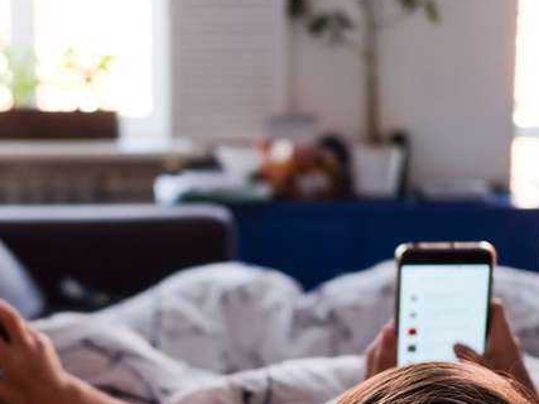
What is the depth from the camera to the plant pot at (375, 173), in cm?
314.6
